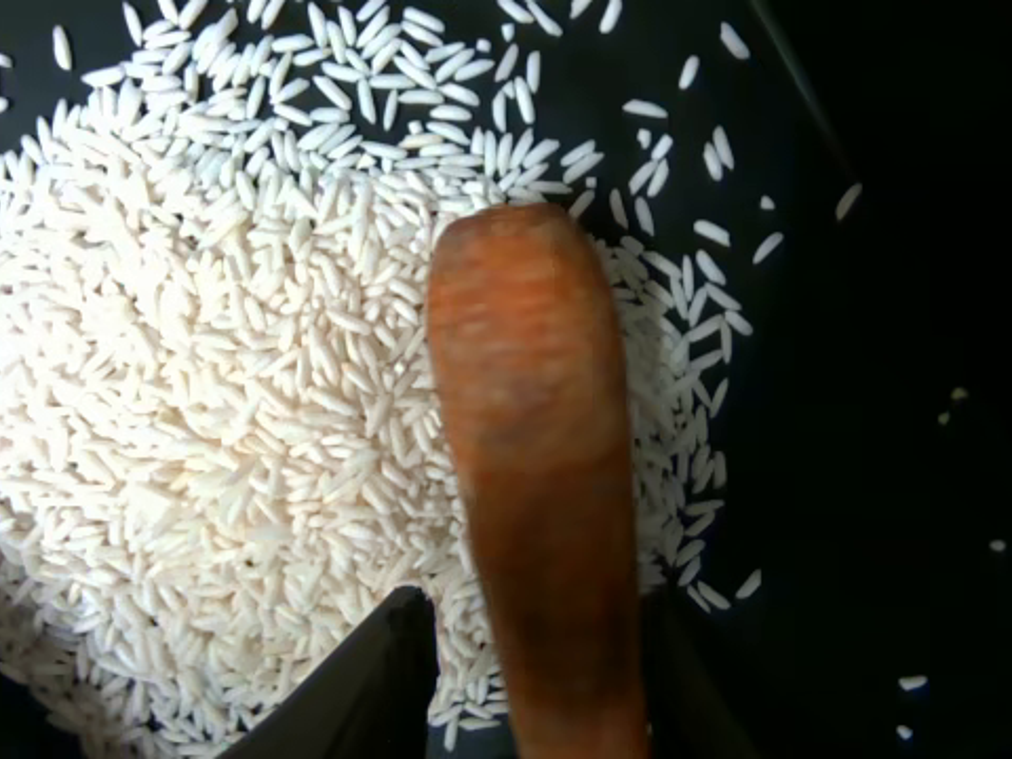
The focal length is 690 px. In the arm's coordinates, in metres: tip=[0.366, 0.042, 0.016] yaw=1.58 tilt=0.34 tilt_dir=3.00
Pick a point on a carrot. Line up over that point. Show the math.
Carrot: pixel (521, 323)
Spot straight below the gripper: (523, 622)
Gap right in the picture ≈ -0.002 m
Gap up in the picture ≈ 0.042 m
Picture right, in the arm's axes = (cos(yaw), sin(yaw)) = (cos(1.58), sin(1.58)) = (-0.009, 1.000)
Picture up, in the arm's axes = (-sin(yaw), cos(yaw)) = (-1.000, -0.009)
Move = gap right * picture right + gap up * picture up = -0.002 * (-0.009, 1.000) + 0.042 * (-1.000, -0.009) = (-0.042, -0.002) m
Target = tip + move = (0.366, 0.042) + (-0.042, -0.002) = (0.324, 0.040) m
Distance to move = sqrt((-0.042)^2 + (-0.002)^2) = 0.042 m
Already lined up (within 0.02 m)? 0.042 >= 0.02, so no
